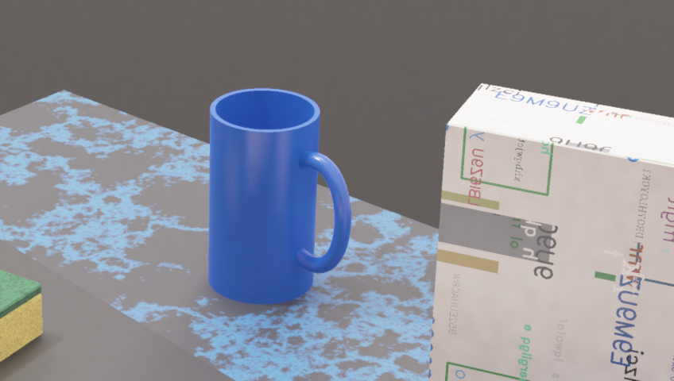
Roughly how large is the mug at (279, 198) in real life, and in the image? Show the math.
Real size ≈ 13.0 cm
Edge pixels: (279, 90), (279, 302)
Size in pixels = 302 − 90 = 212 px
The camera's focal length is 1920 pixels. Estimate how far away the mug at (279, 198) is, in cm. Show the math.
Distance = focal length × real size / size in pixels = 1920 × 13.0 / 212 = 117.7 cm
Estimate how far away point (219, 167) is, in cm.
114.2
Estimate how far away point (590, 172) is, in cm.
94.0
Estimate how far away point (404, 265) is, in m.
1.222
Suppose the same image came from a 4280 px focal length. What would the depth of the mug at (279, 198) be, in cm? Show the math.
Distance = focal length × real size / size in pixels = 4280 × 13.0 / 212 = 262.5 cm
